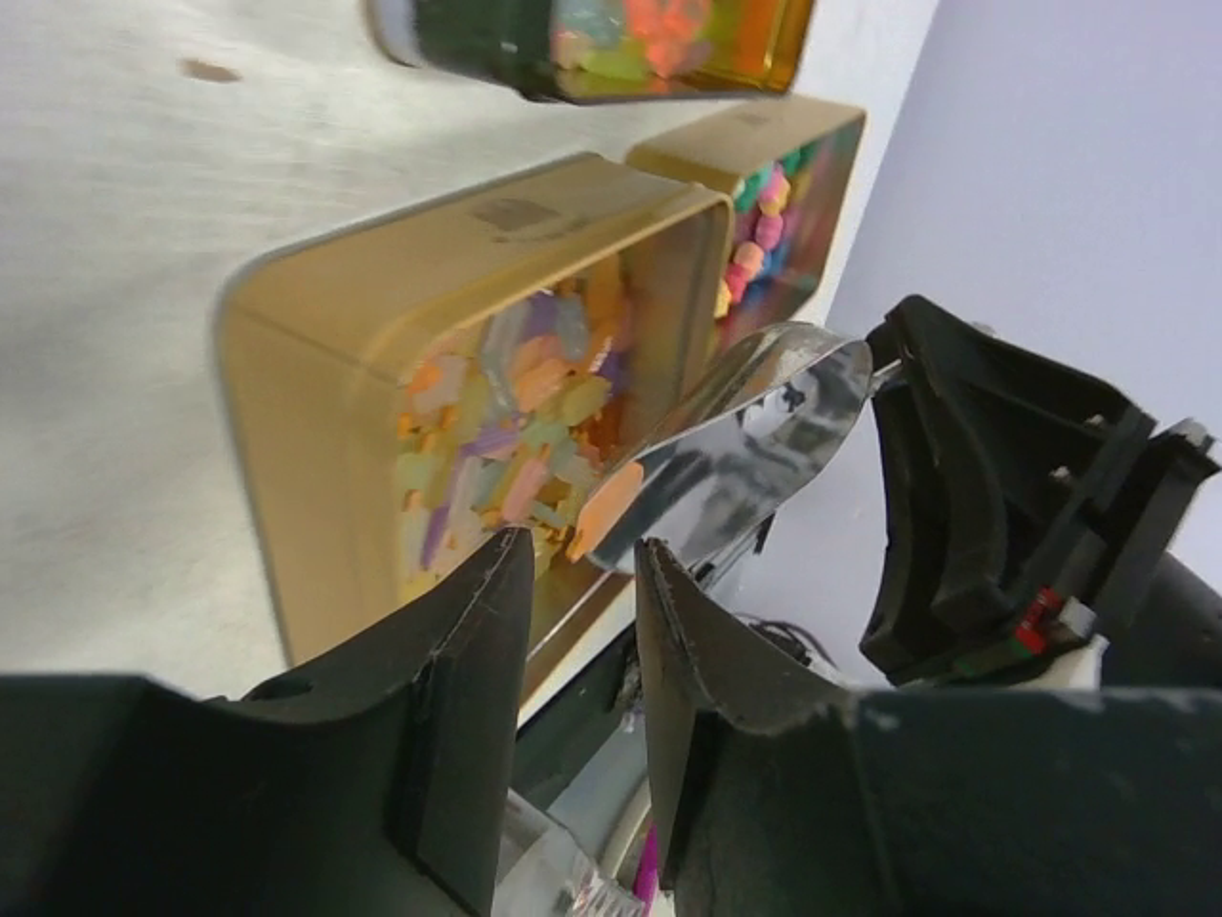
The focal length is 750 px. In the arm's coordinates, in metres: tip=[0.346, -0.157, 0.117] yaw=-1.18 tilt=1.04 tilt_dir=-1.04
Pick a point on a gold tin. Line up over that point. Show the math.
Gold tin: at (333, 319)
Going straight down, the gripper lands at: (348, 439)
Error right in the image ≈ 0.014 m
Error up in the image ≈ 0.023 m
Image right, in the arm's axes = (cos(yaw), sin(yaw)) = (cos(-1.18), sin(-1.18)) = (0.381, -0.925)
Image up, in the arm's axes = (-sin(yaw), cos(yaw)) = (0.925, 0.381)
Move = error right × image right + error up × image up = 0.014 × (0.381, -0.925) + 0.023 × (0.925, 0.381) = (0.027, -0.004) m
New position = tip + move = (0.346, -0.157) + (0.027, -0.004) = (0.373, -0.161) m
Distance to move = √(0.027² + (-0.004)²) = 0.027 m
Already lined up (within 0.02 m)? 0.027 ≥ 0.02, so no
